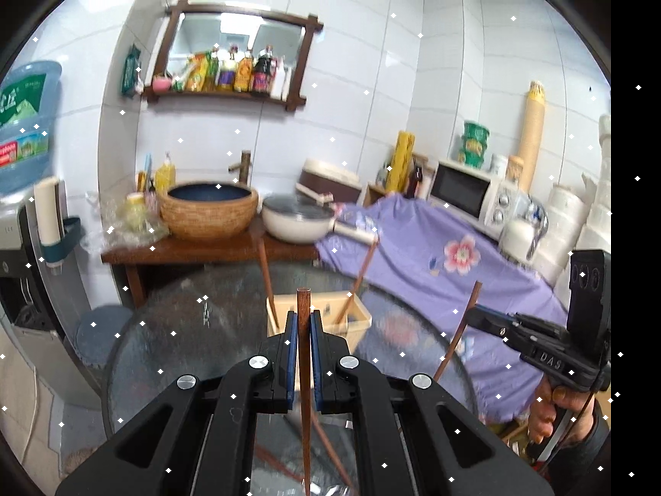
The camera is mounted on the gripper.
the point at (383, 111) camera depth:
1126 mm
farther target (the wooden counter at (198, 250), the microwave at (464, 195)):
the microwave
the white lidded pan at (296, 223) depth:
795 mm
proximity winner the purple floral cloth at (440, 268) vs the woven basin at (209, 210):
the woven basin
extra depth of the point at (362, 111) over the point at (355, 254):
219 mm
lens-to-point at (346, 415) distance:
323 mm
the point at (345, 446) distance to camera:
270 mm
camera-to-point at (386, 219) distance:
1081 mm
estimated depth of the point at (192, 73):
667 mm
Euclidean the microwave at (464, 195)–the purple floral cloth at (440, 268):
365 mm
